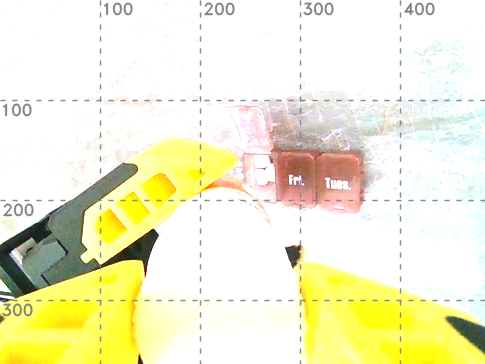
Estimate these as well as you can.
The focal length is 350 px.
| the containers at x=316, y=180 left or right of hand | Right |
